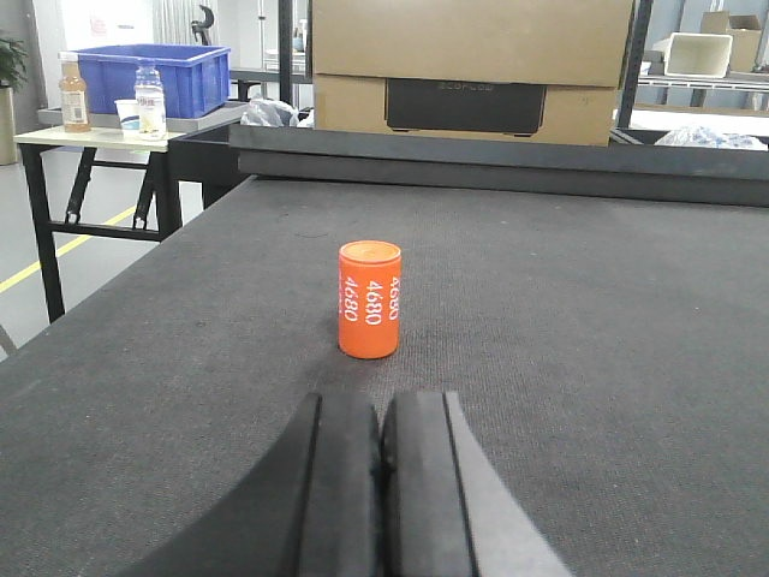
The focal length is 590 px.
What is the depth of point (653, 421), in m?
0.388
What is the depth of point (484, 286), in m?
0.580
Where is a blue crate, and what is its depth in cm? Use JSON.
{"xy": [190, 84], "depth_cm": 153.1}
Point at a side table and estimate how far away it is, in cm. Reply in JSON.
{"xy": [84, 138], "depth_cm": 143.8}
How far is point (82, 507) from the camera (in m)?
0.301
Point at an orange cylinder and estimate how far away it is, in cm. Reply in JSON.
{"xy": [369, 299], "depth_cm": 42.3}
